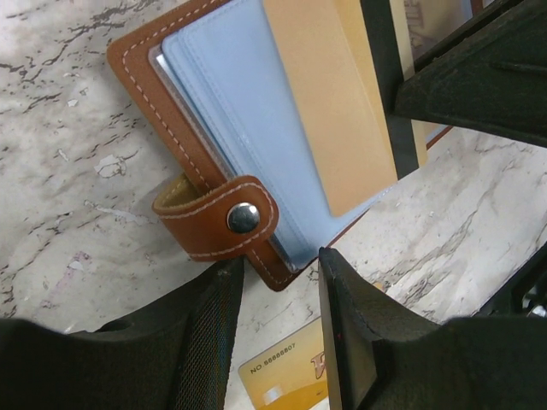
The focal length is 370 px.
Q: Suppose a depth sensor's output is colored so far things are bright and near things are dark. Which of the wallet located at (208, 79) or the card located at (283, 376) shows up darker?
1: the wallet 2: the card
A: 1
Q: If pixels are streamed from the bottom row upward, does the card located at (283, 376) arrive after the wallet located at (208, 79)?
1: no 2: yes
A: 1
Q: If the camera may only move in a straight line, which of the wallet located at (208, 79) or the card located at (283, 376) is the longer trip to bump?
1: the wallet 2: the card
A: 2
